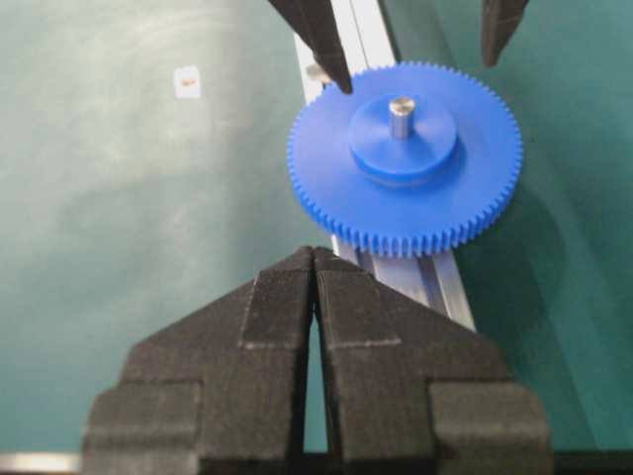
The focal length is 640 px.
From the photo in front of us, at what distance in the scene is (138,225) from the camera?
38.8 centimetres

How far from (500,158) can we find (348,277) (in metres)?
0.204

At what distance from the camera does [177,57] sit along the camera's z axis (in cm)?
46.3

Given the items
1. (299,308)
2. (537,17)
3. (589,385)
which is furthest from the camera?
(537,17)

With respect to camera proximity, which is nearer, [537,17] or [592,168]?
[592,168]

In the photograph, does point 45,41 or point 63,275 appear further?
point 45,41

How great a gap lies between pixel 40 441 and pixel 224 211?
159 millimetres

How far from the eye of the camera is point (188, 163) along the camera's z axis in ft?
1.342

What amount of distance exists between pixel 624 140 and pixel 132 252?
11.72 inches

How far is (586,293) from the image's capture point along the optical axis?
331 millimetres

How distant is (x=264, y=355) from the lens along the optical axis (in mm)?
92

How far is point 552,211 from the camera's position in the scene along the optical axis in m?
0.359

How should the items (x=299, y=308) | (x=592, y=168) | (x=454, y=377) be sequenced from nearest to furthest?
1. (x=454, y=377)
2. (x=299, y=308)
3. (x=592, y=168)

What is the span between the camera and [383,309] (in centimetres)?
11.0

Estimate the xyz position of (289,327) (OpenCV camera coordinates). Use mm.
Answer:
(-4, 13, 104)

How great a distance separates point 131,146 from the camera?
423 millimetres

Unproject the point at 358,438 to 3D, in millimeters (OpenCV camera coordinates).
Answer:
(6, 24, 80)

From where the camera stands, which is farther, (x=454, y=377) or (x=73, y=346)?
(x=73, y=346)

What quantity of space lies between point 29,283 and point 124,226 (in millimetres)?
63

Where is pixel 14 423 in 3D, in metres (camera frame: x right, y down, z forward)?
(-0.154, 0.091, 0.331)

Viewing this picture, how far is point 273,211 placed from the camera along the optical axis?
1.251ft

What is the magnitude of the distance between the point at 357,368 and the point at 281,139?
33.2 cm

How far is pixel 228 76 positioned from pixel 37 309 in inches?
7.85
